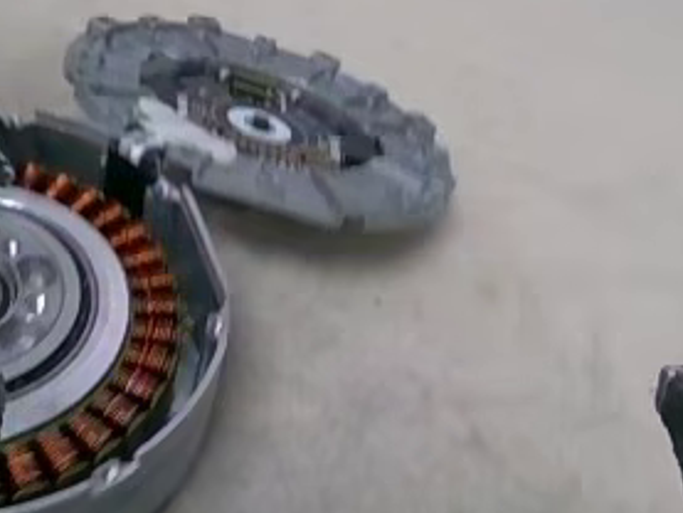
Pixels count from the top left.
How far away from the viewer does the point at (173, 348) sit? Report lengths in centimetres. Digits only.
12.7

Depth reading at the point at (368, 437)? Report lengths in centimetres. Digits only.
14.3

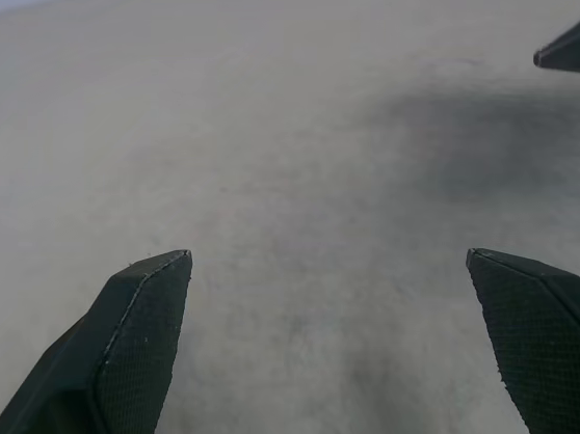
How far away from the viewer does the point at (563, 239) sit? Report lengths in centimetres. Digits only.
17.4

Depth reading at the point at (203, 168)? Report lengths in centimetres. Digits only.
22.2

